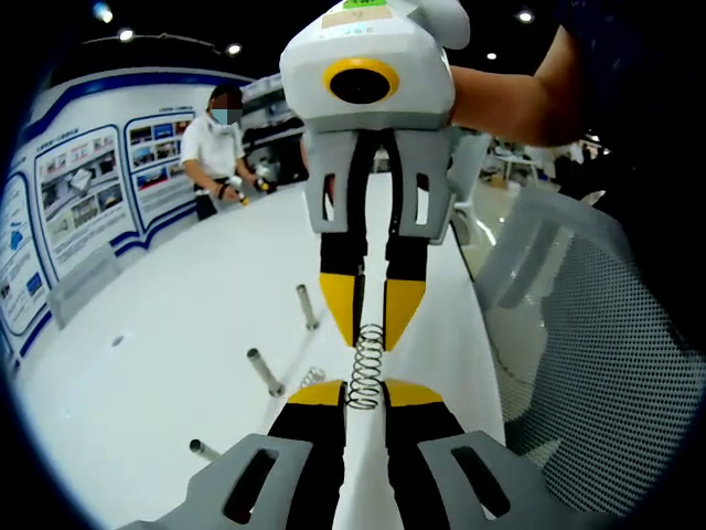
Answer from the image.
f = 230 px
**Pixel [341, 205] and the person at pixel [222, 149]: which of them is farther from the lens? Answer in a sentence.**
Comparing the person at pixel [222, 149] and pixel [341, 205], the more distant object is the person at pixel [222, 149].

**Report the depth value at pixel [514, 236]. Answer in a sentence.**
The range from the camera to pixel [514, 236] is 9.7 inches.

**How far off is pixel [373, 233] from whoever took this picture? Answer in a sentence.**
The distance from the camera to pixel [373, 233] is 20.5 inches.

